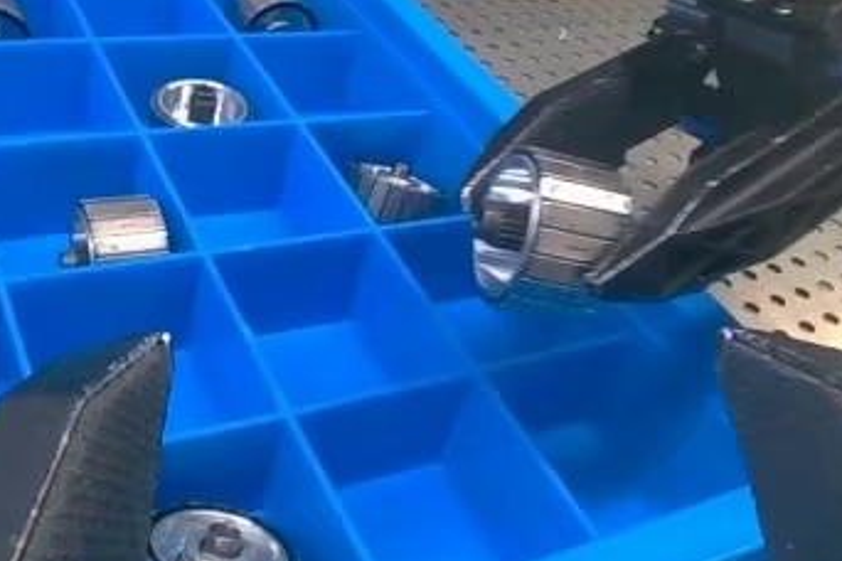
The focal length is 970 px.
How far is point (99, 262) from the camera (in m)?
0.242
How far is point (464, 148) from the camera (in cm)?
31.1
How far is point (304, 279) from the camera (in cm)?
26.6
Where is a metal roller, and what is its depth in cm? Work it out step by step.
Pixel: (552, 212)
Edges: (527, 301), (566, 159)
Size in the image = sqrt((566 - 527)**2 + (301 - 159)**2) = 147 px
Real size ~ 3.1 cm
Distance from the camera = focal length * real size / size in the image = 970 * 3.1 / 147 = 20.5 cm
